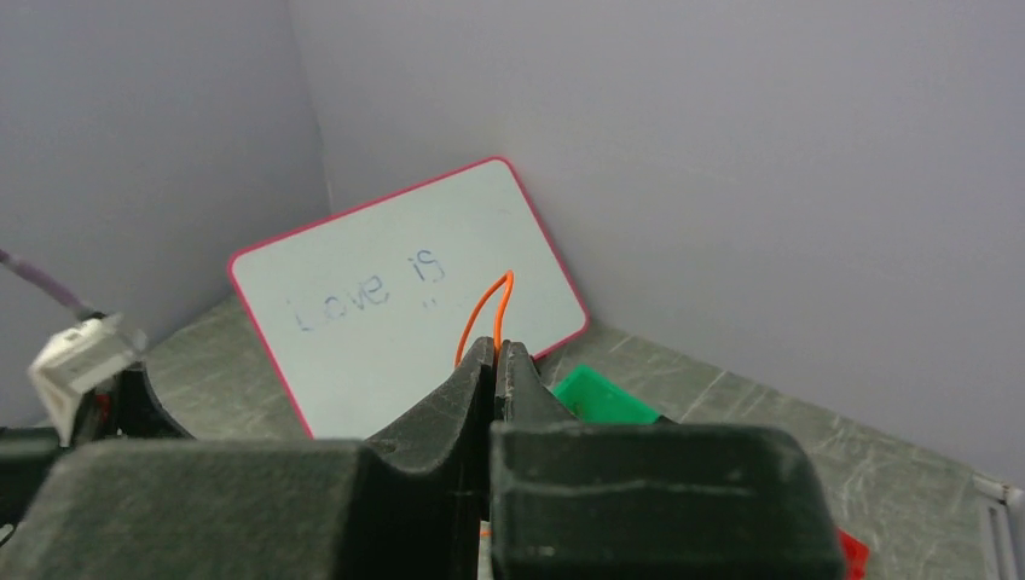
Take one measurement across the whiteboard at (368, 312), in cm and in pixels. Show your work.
True span: about 41.2 cm
Edge pixels: (272, 358), (543, 230)
Apparent span = sqrt((543 - 272)^2 + (358 - 230)^2) = 300 px
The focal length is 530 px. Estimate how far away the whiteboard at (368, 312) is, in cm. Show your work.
Depth = focal length * true span / apparent span = 530 * 41.2 / 300 = 72.8 cm
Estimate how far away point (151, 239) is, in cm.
76.1
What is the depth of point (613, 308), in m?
0.851
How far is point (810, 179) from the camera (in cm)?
60.1
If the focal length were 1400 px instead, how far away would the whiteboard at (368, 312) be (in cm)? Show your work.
Depth = focal length * true span / apparent span = 1400 * 41.2 / 300 = 192.3 cm
